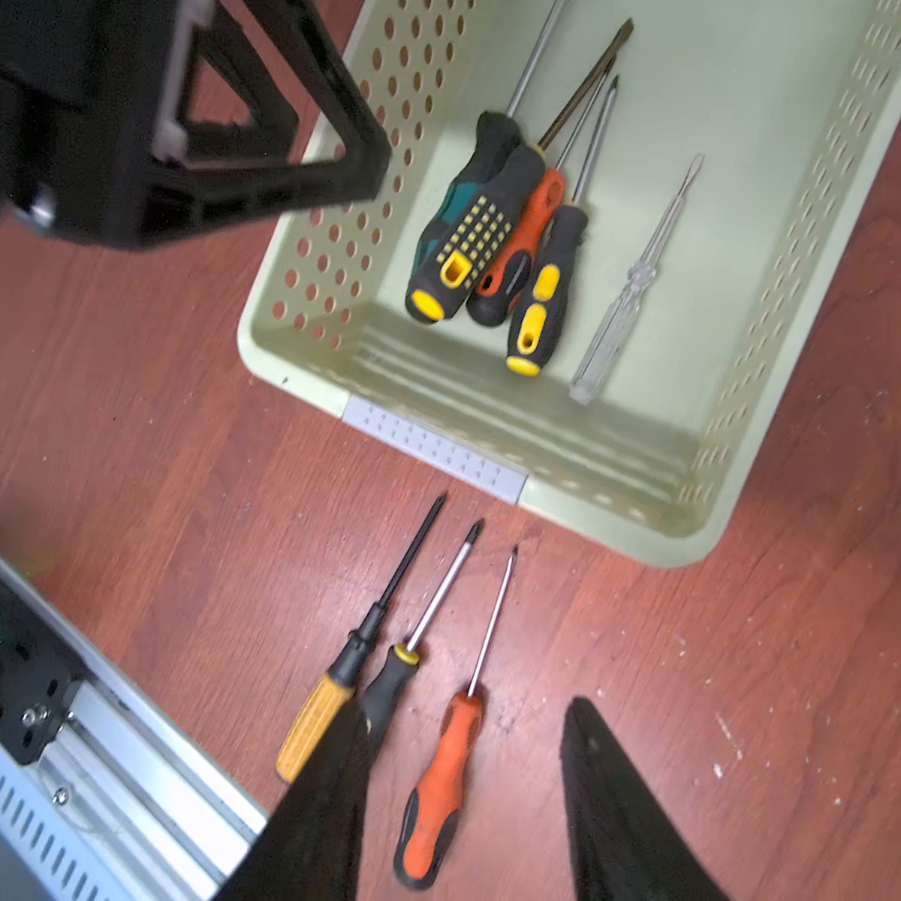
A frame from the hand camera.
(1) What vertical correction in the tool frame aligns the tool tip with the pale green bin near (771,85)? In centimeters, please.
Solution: up: 12.5
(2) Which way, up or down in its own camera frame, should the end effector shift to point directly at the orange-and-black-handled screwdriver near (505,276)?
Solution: up
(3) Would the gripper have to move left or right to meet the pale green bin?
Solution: right
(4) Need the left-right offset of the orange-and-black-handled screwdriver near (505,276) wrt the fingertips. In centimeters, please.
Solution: right: 1.2
